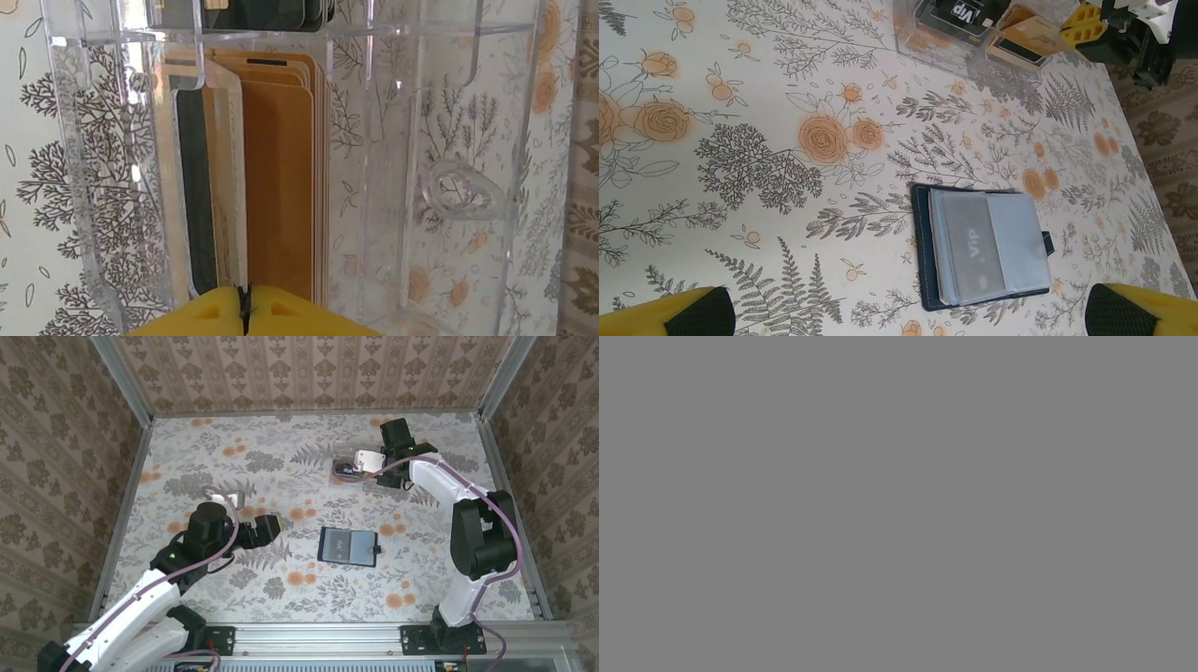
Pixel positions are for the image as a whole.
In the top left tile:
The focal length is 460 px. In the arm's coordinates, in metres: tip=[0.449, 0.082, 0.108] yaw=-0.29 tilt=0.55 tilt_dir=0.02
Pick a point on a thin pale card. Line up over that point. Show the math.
Thin pale card: at (233, 185)
Spot straight below the gripper: (113, 176)
Error right in the picture ≈ 0.017 m
Error up in the picture ≈ 0.012 m
Picture right, in the arm's axes = (cos(yaw), sin(yaw)) = (cos(-0.29), sin(-0.29)) = (0.958, -0.286)
Picture up, in the arm's axes = (-sin(yaw), cos(yaw)) = (0.286, 0.958)
Move = error right * picture right + error up * picture up = 0.017 * (0.958, -0.286) + 0.012 * (0.286, 0.958) = (0.020, 0.007) m
Goal = tip + move = (0.449, 0.082) + (0.020, 0.007) = (0.469, 0.089) m
Length of the move = sqrt(0.020^2 + 0.007^2) = 0.021 m
Lined up before moving (within 0.02 m)? 0.021 >= 0.02, so no
